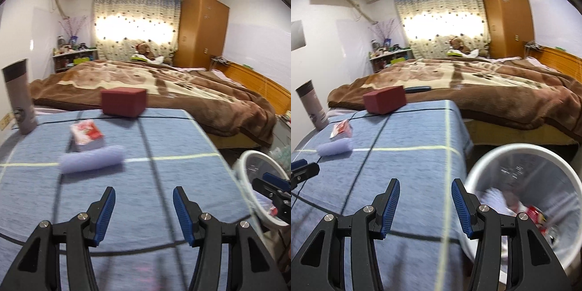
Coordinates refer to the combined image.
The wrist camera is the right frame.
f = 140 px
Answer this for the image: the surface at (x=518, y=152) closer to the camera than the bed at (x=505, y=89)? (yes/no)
yes
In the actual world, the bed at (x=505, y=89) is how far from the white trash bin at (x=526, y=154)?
43.6 cm
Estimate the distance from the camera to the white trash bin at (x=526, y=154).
22.7 cm
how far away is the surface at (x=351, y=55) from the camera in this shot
140.5 cm
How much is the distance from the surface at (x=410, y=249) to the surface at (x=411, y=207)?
5.9 cm
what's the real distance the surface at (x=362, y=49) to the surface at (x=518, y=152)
247.7 cm
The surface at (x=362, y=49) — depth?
160.3 cm
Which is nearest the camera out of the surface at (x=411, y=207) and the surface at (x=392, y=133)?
the surface at (x=411, y=207)
